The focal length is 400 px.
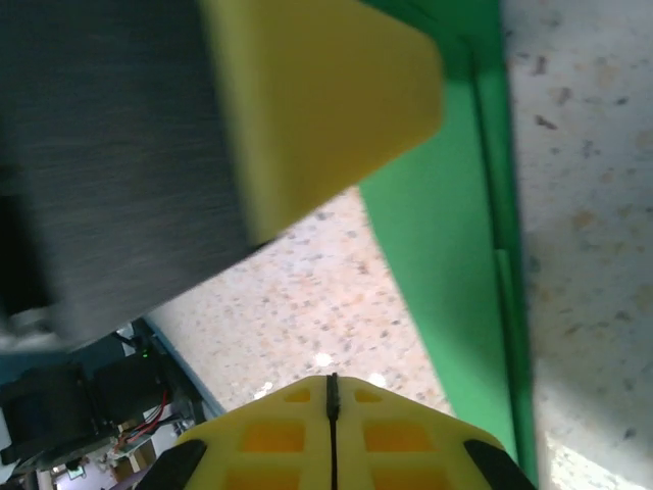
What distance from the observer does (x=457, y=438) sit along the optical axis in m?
0.06

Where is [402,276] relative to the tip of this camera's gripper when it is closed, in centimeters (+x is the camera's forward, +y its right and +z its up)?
(2.1, 2.0, 2.7)

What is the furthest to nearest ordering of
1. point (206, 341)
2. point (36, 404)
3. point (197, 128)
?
point (36, 404)
point (206, 341)
point (197, 128)

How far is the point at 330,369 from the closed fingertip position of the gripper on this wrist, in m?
0.07

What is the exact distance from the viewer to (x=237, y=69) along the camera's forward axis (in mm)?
46

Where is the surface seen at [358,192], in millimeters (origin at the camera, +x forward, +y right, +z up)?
(121, 9, 17)

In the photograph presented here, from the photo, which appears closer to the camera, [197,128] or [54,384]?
[197,128]

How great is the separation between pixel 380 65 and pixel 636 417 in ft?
0.27

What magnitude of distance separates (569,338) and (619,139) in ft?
0.13

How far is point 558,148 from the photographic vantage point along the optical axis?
7.4cm

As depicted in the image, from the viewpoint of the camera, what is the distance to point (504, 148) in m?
0.08

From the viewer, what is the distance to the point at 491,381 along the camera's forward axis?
0.10 metres

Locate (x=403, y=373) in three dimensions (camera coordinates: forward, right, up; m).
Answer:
(0.129, 0.024, -0.040)

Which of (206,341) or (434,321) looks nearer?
(434,321)

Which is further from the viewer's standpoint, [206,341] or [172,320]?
[172,320]

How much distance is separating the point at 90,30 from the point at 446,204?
76 millimetres

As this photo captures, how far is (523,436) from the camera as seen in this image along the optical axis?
0.318 feet

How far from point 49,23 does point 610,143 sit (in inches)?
3.29

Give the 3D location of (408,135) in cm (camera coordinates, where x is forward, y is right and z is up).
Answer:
(6.3, 1.3, 1.8)

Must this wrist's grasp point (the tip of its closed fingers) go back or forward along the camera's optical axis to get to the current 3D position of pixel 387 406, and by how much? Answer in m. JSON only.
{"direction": "back", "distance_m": 0.020}

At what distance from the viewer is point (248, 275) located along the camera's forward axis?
0.20 meters

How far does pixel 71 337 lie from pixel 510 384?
9.2 cm

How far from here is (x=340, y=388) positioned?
0.08m

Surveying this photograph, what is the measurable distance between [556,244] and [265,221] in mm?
61

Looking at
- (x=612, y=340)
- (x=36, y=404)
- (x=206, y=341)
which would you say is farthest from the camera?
(x=36, y=404)

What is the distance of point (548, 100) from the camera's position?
2.87 inches

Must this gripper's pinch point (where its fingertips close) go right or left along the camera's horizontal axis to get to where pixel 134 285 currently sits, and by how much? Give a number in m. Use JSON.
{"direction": "left", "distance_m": 0.028}
